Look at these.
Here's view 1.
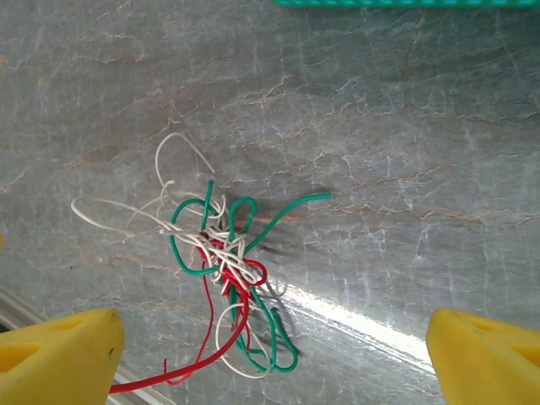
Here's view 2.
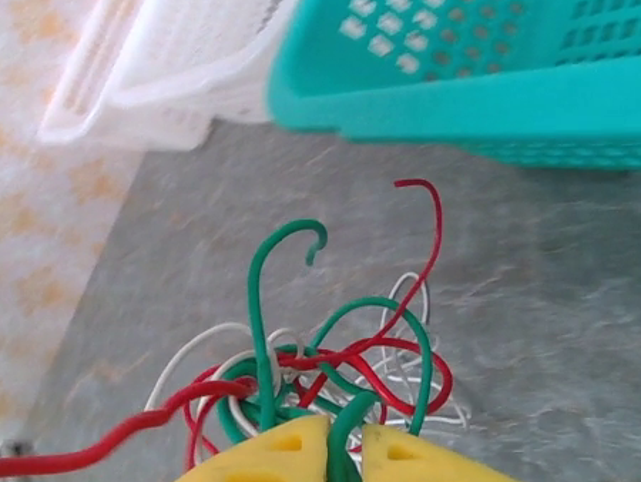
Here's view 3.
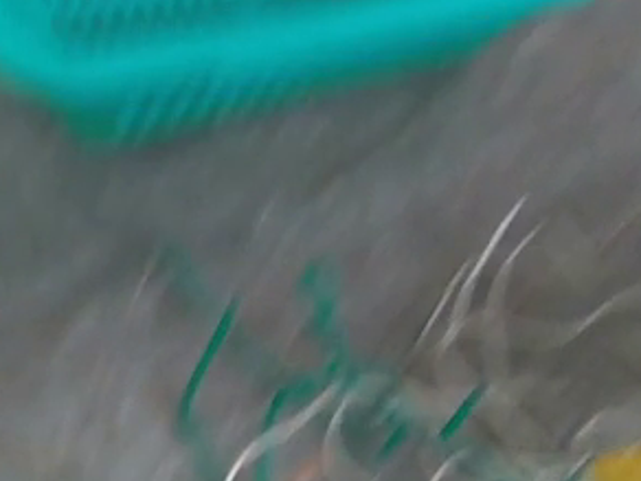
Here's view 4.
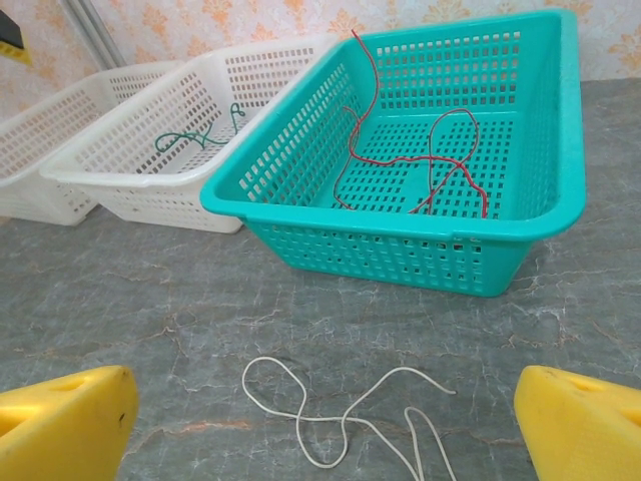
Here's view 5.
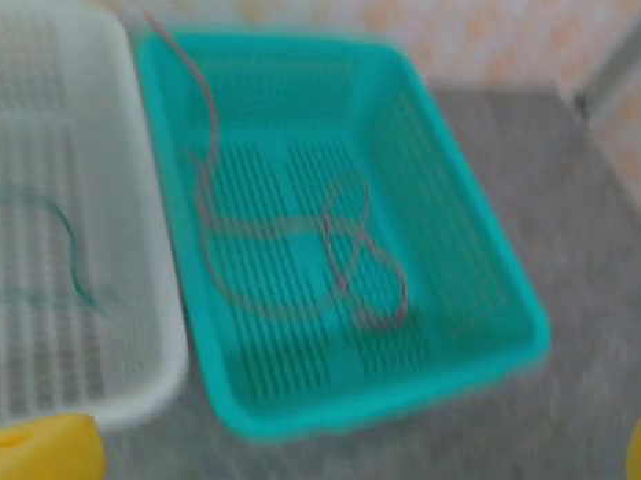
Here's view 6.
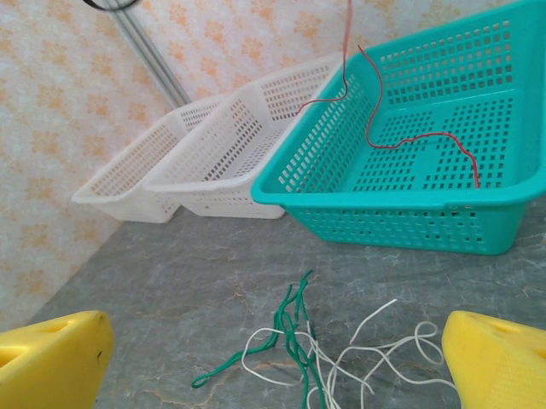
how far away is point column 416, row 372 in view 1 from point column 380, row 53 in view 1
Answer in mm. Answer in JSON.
{"value_mm": 194}
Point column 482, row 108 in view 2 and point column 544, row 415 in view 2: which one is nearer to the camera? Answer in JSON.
{"value": "point column 482, row 108 in view 2"}
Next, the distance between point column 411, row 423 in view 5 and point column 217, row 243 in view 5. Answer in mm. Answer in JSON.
{"value_mm": 227}
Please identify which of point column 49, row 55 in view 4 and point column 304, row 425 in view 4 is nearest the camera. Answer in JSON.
{"value": "point column 304, row 425 in view 4"}
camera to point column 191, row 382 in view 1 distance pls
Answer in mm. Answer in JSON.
{"value_mm": 279}
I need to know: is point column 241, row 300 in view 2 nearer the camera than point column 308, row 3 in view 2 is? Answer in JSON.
{"value": false}
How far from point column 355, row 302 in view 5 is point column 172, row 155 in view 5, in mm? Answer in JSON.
{"value_mm": 204}
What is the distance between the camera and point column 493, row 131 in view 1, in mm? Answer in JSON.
{"value_mm": 174}
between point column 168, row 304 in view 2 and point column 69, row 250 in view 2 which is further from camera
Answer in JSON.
{"value": "point column 69, row 250 in view 2"}
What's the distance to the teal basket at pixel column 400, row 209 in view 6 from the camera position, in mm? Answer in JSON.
{"value_mm": 244}
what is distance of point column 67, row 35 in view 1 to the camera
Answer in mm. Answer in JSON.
{"value_mm": 327}
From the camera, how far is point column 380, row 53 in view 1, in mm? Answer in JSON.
{"value_mm": 197}
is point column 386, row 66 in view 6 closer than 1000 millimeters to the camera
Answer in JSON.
{"value": true}
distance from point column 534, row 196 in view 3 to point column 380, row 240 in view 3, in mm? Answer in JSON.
{"value_mm": 75}
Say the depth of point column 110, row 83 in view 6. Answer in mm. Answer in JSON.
{"value_mm": 776}
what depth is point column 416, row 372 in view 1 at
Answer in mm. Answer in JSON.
{"value_mm": 198}
